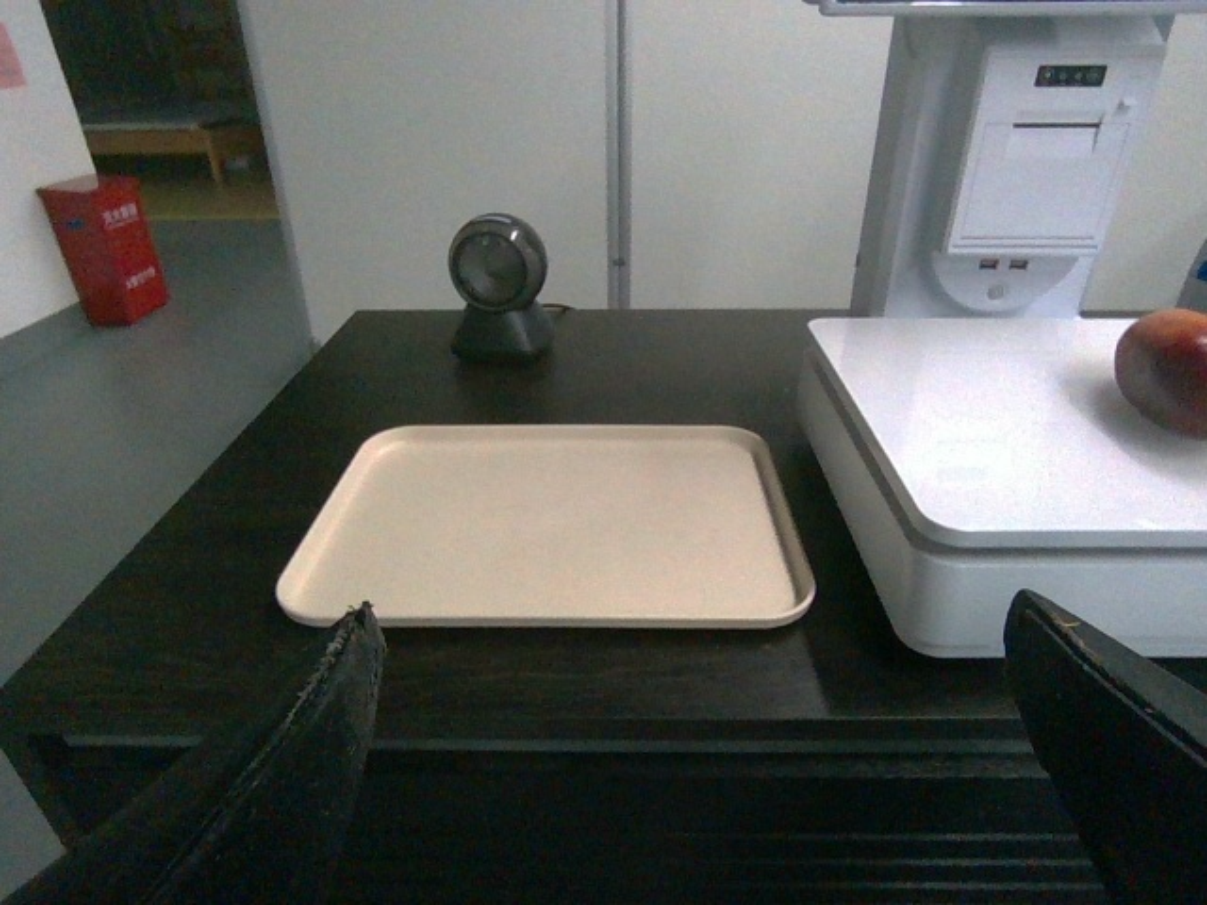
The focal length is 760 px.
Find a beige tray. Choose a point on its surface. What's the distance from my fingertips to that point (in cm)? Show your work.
Where the fingertips would meet: pixel (686, 642), depth: about 10.0 cm
Beige tray: pixel (449, 526), depth: about 49.4 cm
Ahead = object depth - fingertip depth = 49.4 - 10.0 = 39.4 cm
Right of the fingertips: about -12.0 cm
Down from the fingertips: about 1.4 cm
Distance = sqrt(ahead^2 + right^2 + down^2) = sqrt(39.4^2 + (-12.0)^2 + 1.4^2) = 41.2 cm
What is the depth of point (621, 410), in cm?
64.4
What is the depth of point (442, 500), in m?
0.522
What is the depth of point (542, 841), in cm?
37.6
